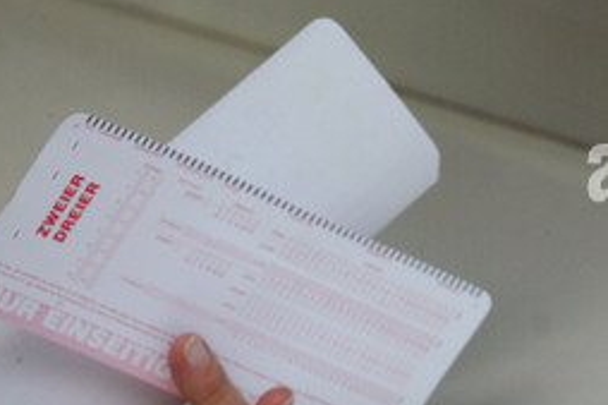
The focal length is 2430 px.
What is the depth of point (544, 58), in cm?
94.7
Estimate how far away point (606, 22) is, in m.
0.91
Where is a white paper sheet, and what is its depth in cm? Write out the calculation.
Location: (221, 283)
Edge pixels: (1, 216), (451, 360)
Size in pixels = sqrt((451 - 1)**2 + (360 - 216)**2) = 472 px
True size ~ 16.4 cm
Depth = focal length * true size / size in pixels = 2430 * 16.4 / 472 = 84.4 cm
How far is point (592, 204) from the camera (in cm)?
95.9
